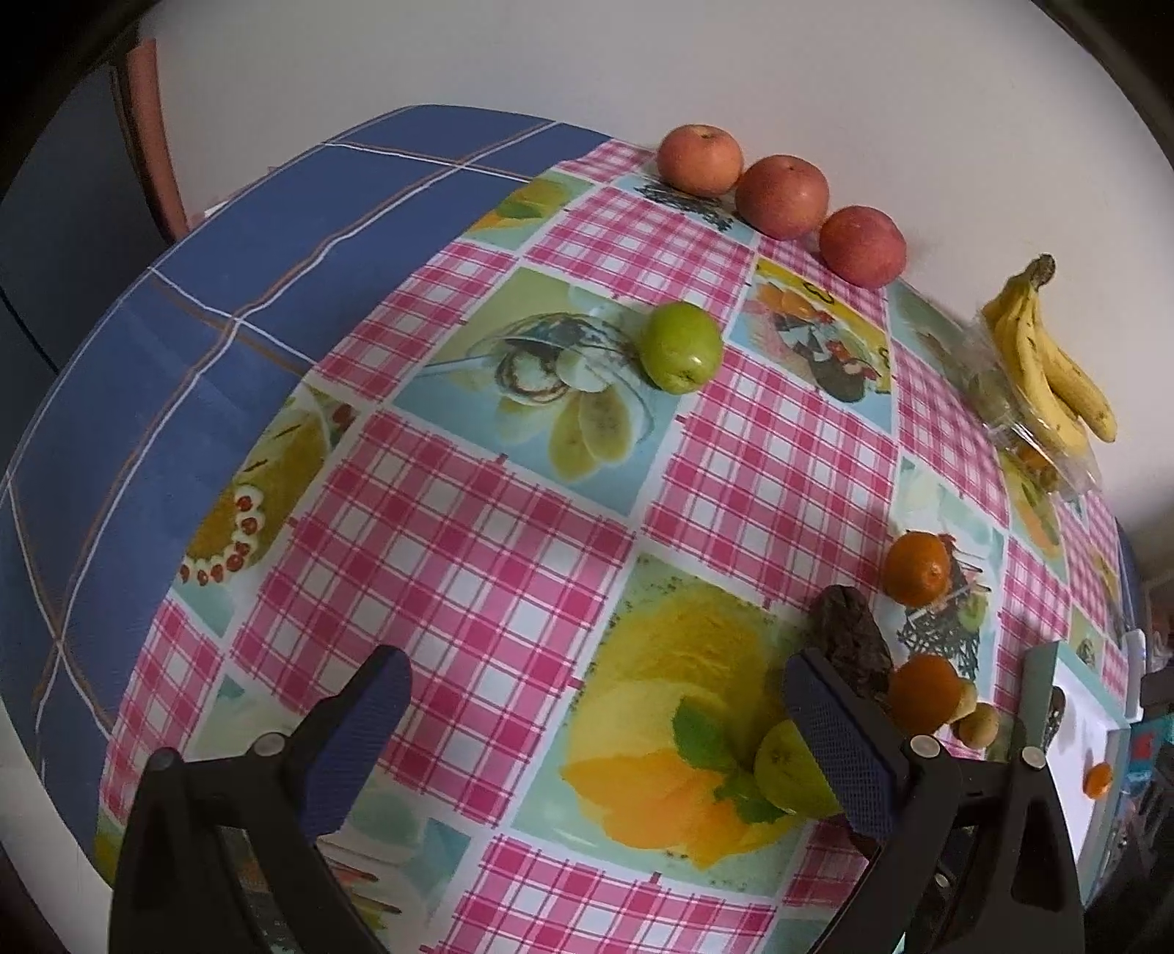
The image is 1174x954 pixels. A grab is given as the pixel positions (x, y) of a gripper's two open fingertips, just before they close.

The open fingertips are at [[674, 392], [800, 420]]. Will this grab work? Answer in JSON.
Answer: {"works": false, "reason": "finger_hits_object"}

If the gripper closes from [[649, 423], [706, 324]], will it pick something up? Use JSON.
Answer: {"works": true}

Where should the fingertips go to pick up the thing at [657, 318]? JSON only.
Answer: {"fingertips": [[616, 338], [729, 393]]}

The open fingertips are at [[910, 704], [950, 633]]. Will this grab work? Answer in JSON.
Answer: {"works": false, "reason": "misses"}

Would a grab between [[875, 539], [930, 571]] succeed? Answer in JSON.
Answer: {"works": true}

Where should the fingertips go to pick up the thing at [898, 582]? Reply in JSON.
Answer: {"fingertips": [[884, 521], [919, 631]]}

